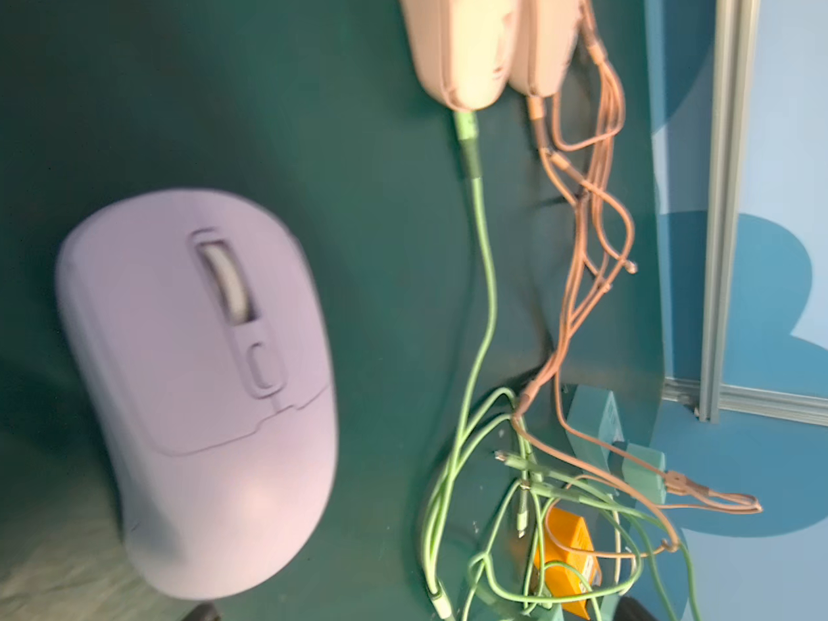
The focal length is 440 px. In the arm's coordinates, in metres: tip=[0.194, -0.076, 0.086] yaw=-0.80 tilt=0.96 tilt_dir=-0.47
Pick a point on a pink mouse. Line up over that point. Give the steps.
Pink mouse: at (459, 19)
Spot straight below the gripper: (290, 533)
Offset right in the image ≈ 0.085 m
Offset up in the image ≈ 0.146 m
Image right, in the arm's axes = (cos(yaw), sin(yaw)) = (cos(-0.80), sin(-0.80)) = (0.697, -0.717)
Image up, in the arm's axes = (-sin(yaw), cos(yaw)) = (0.717, 0.697)
Move = offset right * image right + offset up * image up = 0.085 * (0.697, -0.717) + 0.146 * (0.717, 0.697) = (0.164, 0.041) m
New position = tip + move = (0.194, -0.076) + (0.164, 0.041) = (0.358, -0.035) m
Distance to move = sqrt(0.164^2 + 0.041^2) = 0.169 m
Already lined up (within 0.02 m)? 0.169 >= 0.02, so no
